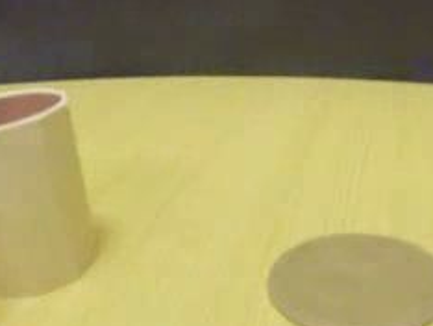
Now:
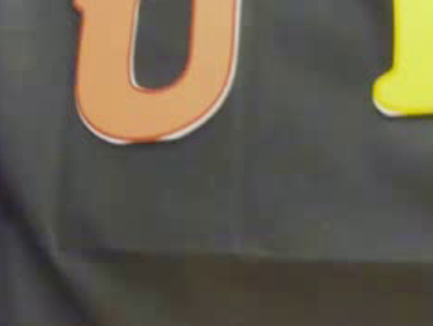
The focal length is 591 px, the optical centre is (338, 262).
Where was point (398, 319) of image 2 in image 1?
[184, 5]
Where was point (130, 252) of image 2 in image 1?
out of view
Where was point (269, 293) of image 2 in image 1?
out of view
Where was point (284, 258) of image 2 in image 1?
out of view
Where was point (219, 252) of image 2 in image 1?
out of view
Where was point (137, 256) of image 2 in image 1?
out of view
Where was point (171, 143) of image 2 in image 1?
out of view
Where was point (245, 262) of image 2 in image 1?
out of view
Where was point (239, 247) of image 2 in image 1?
out of view
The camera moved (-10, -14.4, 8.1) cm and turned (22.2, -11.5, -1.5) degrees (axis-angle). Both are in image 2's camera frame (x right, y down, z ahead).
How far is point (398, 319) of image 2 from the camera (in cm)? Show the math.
Match in image 1: (184, 5)
Lens distortion: too large to triangulate
Depth by eye ≈ 61.2 cm
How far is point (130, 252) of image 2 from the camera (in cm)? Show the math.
Match in image 1: out of view, so can't triangulate
Depth by eye ≈ 72.0 cm
